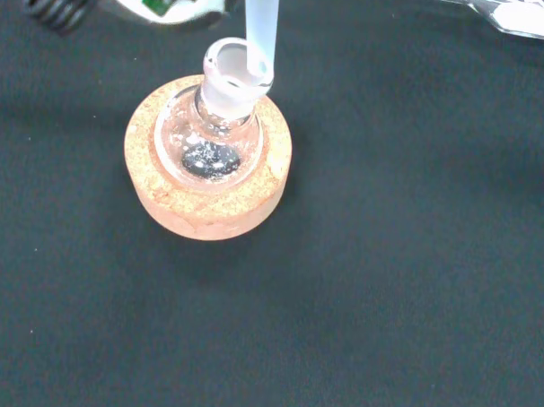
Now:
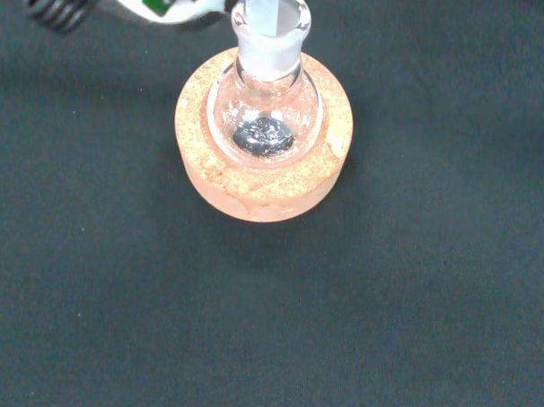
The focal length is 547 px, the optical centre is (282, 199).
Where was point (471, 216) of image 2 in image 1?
[404, 232]
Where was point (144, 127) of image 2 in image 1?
[98, 152]
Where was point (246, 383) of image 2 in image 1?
[192, 393]
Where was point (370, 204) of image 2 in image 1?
[311, 223]
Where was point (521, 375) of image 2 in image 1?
[449, 378]
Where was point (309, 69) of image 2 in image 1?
hidden
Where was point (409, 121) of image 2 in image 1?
[348, 145]
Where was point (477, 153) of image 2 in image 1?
[409, 175]
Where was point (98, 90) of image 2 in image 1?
[53, 118]
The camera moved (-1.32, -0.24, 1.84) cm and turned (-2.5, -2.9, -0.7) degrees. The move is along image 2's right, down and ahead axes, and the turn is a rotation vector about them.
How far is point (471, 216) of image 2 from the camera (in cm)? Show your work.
Same point in image 1: (404, 232)
Lens distortion: small
Without the rotation = (404, 232) rotated by (2.5, 2.9, 0.7) degrees = (433, 210)
Shift in x = 433 - 471 = -38 px
Pixels from centre = 433 - 282 = 151 px
Depth = (focal length * move right - pixels from centre * move ahead) / shift = (547 * (-1.32) - 151 * 1.84) / (-38) = (-722.04 - 277.84) / (-38) = -999.88 / (-38) = 26.3 cm
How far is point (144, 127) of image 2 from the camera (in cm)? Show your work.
Same point in image 1: (98, 152)
Lens distortion: small
Without the rotation = (98, 152) rotated by (2.5, 2.9, 0.7) degrees = (128, 127)
Shift in x = 128 - 144 = -16 px
Pixels from centre = 128 - 282 = -154 px
Depth = (focal length * move right - pixels from centre * move ahead) / shift = (547 * (-1.32) - (-154) * 1.84) / (-16) = (-722.04 - (-283.36)) / (-16) = -438.68 / (-16) = 27.4 cm
